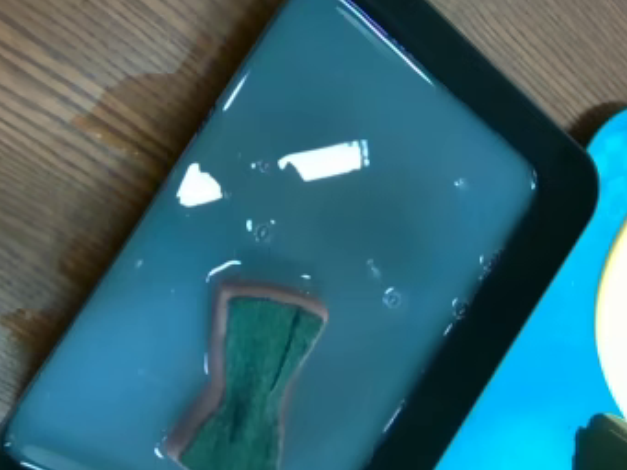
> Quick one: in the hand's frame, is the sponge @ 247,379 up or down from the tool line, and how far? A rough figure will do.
Move the gripper 10 centimetres down.
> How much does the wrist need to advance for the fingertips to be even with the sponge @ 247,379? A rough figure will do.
14 centimetres or so.
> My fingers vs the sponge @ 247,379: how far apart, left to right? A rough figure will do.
Probably 2 centimetres left.
